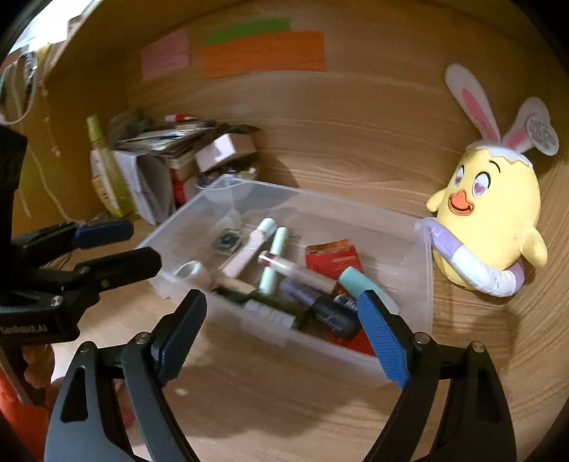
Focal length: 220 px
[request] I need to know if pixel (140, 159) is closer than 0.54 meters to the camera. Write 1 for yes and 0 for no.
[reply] 1
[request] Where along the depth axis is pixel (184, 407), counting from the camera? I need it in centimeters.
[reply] 14 centimeters.
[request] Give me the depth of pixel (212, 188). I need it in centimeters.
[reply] 26 centimeters.
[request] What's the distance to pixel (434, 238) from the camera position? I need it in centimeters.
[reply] 19 centimeters.
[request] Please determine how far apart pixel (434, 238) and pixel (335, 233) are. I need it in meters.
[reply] 0.12 meters.
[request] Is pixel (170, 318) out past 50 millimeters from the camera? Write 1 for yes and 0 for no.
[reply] 1
